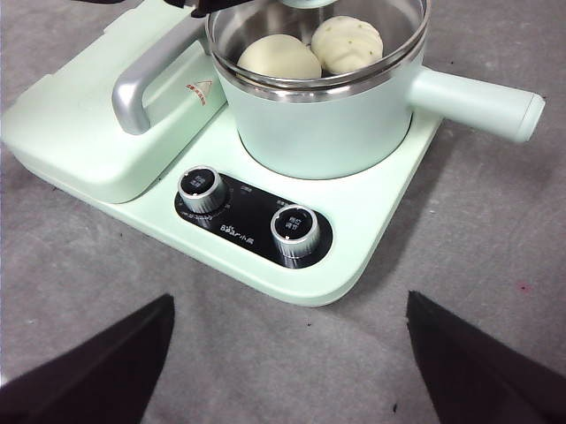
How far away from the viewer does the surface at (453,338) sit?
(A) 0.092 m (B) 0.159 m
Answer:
A
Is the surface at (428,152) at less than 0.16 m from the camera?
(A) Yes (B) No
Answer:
B
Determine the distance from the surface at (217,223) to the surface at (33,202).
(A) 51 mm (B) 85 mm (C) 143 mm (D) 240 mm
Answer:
D
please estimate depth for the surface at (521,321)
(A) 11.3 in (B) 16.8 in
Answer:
A
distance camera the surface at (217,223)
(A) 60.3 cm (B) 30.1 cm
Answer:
B
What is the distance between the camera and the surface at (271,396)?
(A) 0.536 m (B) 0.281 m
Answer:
B
